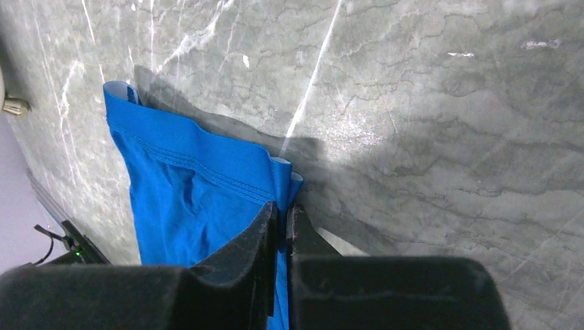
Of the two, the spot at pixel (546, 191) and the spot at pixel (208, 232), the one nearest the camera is the spot at pixel (546, 191).
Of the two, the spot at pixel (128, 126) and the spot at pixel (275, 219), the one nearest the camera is the spot at pixel (275, 219).
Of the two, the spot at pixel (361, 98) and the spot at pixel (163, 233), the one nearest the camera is the spot at pixel (361, 98).
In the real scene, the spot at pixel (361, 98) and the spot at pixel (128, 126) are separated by 0.159m, point to point.
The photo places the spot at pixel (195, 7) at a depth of 0.151m.
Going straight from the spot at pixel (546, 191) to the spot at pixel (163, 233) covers 0.221m.
